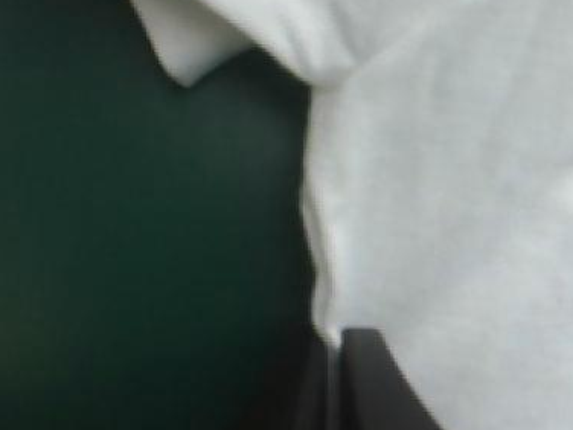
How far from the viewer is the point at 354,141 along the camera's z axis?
5.10 inches

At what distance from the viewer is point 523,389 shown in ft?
0.443

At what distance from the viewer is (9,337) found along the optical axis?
0.403ft

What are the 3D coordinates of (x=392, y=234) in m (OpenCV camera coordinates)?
(0.019, 0.003, 0.131)

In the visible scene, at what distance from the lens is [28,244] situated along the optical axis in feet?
0.402

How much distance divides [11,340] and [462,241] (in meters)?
0.077

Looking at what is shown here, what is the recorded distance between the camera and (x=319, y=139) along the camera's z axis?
0.128 meters

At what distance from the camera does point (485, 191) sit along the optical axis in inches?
5.28

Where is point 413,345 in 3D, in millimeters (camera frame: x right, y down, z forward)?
(22, 23, 132)

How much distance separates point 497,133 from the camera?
13.4 centimetres

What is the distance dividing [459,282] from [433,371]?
0.016 meters

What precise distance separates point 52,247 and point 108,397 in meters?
0.026

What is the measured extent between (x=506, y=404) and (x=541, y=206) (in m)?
0.036

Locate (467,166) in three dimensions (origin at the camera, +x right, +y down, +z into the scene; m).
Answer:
(0.032, -0.009, 0.134)

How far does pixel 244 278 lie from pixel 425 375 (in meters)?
0.037

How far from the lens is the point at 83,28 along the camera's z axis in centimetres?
12.3

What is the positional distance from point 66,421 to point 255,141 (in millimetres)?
54

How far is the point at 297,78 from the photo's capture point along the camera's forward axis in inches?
5.04
